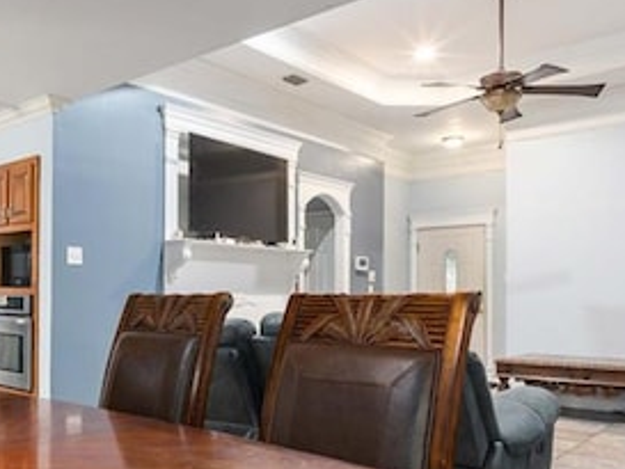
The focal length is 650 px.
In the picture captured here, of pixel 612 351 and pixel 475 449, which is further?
pixel 612 351

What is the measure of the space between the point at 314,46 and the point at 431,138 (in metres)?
2.50

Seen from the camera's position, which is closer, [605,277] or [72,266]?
[72,266]

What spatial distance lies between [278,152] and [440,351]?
4.92 metres

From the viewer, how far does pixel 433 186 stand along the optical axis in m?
8.24

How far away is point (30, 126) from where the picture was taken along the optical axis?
4532 millimetres

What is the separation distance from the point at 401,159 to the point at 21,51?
532cm

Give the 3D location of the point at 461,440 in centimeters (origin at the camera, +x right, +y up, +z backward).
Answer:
(50, -73, -236)

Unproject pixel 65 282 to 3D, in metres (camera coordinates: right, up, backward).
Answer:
(-1.73, -0.33, -4.29)

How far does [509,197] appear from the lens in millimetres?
7075

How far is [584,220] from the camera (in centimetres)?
672

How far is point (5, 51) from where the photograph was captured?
11.5 ft

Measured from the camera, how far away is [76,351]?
14.1ft

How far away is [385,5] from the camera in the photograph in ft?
15.5

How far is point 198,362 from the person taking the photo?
1601 millimetres

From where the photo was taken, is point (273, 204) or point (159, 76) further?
point (273, 204)

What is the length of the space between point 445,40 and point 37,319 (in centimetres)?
375

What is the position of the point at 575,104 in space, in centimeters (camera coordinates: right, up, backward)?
(224, 112, -642)

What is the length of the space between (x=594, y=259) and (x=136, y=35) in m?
4.90

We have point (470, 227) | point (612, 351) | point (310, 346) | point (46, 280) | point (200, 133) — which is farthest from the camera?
point (470, 227)

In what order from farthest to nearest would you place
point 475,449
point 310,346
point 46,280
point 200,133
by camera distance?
1. point 200,133
2. point 46,280
3. point 475,449
4. point 310,346

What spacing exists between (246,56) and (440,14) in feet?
4.53

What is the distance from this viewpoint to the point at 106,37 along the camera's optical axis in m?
3.41
